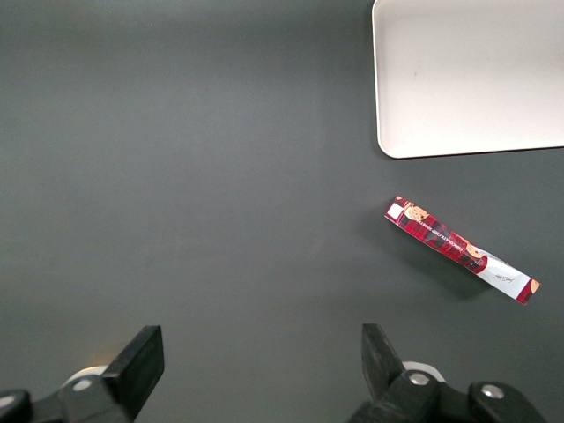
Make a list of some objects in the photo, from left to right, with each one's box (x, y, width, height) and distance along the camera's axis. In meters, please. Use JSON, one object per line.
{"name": "white rectangular tray", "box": [372, 0, 192, 158], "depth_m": 0.551}
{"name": "red snack box", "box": [385, 197, 155, 107], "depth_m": 0.499}

